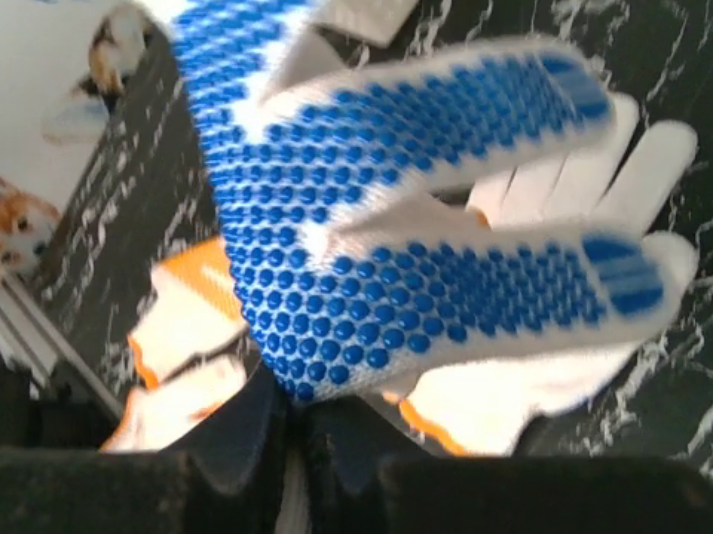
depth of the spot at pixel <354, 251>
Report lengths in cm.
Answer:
About 9.8 centimetres.
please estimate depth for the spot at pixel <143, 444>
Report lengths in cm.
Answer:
About 45.7 centimetres.
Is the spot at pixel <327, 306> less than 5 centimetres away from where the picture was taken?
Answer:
No.
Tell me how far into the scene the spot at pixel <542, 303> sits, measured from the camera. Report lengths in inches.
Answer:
About 4.0 inches.
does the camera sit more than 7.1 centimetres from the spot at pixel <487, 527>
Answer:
No.
